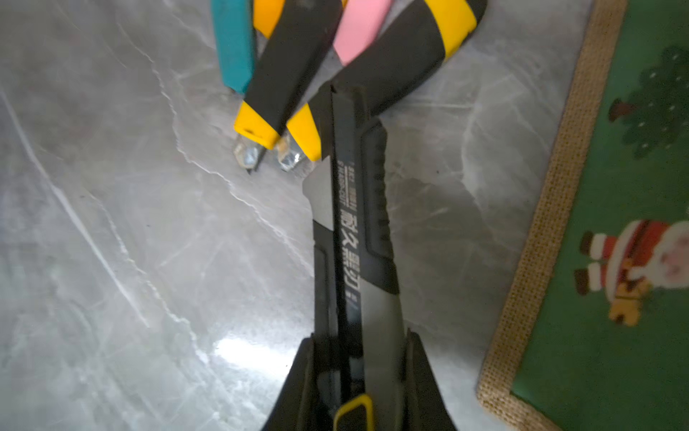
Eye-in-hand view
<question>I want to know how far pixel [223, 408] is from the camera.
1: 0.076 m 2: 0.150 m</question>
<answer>2</answer>
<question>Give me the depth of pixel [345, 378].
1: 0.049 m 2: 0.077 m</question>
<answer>2</answer>
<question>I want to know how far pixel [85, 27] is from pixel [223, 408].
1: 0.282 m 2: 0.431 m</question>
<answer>1</answer>
